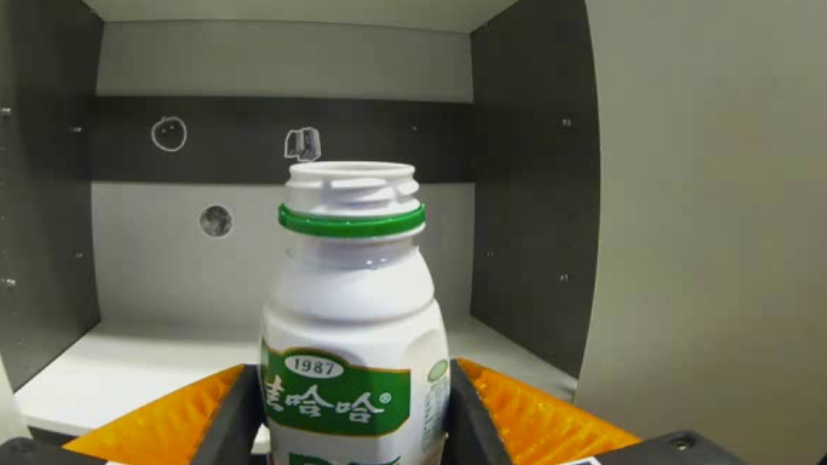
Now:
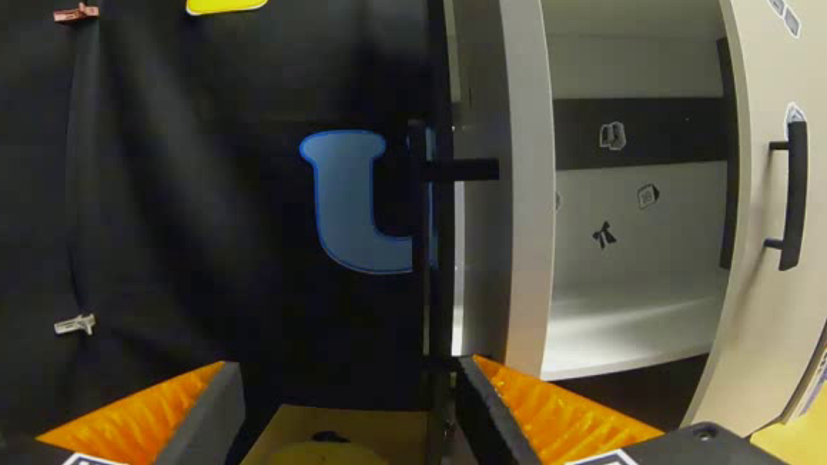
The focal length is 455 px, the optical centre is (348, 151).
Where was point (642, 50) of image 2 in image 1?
[357, 41]
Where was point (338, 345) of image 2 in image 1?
hidden
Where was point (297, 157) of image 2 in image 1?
out of view
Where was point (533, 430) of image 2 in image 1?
on the gripper
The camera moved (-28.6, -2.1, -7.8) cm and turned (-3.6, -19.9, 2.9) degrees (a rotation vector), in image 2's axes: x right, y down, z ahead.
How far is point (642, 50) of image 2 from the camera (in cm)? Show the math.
In image 1: (357, 41)
Lens distortion: too large to triangulate
Estimated depth ≈ 63.2 cm
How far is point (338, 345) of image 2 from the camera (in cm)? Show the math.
In image 1: hidden, so can't triangulate
Estimated depth ≈ 89.6 cm
